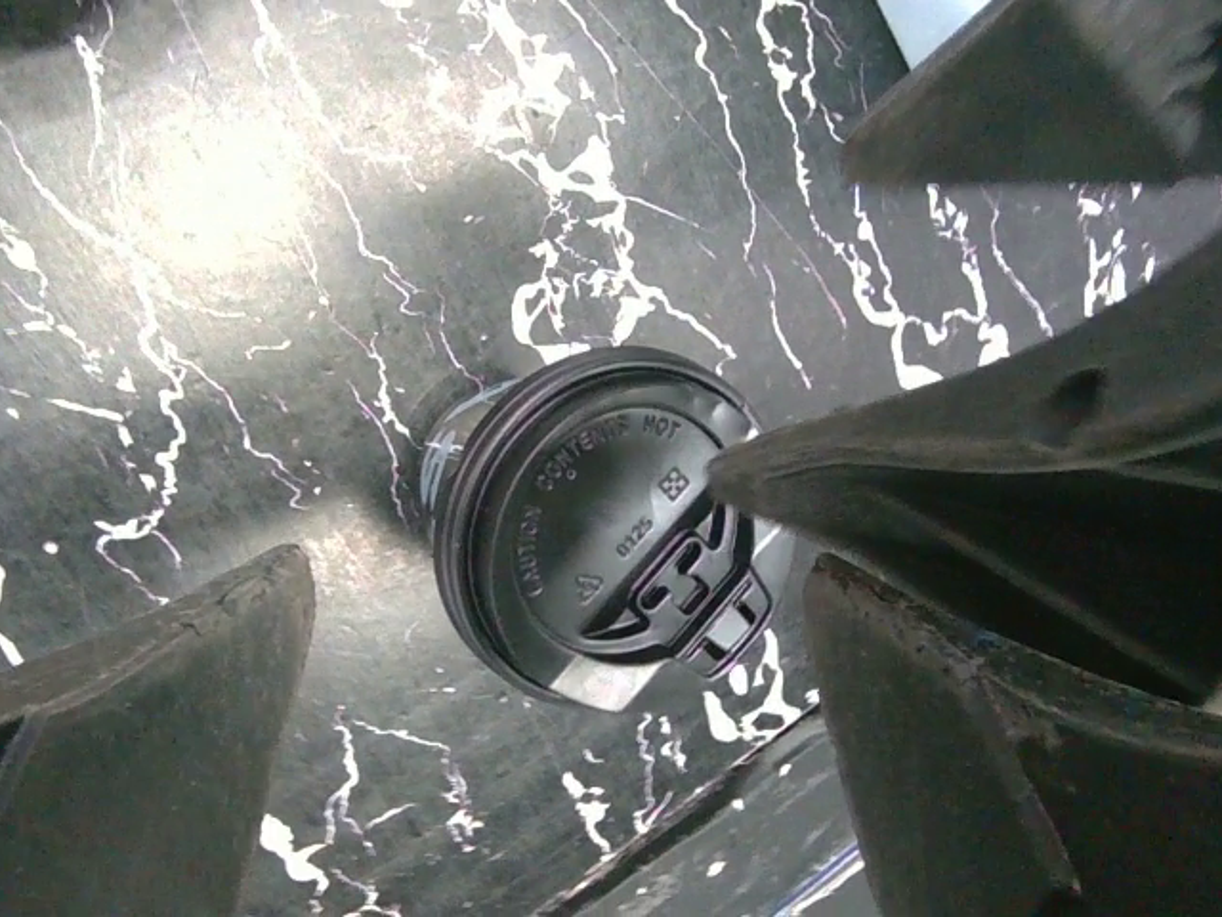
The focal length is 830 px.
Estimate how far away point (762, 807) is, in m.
0.361
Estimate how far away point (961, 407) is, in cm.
9.8
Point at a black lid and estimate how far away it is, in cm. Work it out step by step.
Location: (604, 577)
Edge pixels: (560, 361), (644, 685)
Size in the image = sqrt((644 - 560)^2 + (685 - 361)^2) = 335 px
Physical size ≈ 7.9 cm
Distance = focal length * physical size / size in the image = 830 * 7.9 / 335 = 19.6 cm
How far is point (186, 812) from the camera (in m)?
0.100
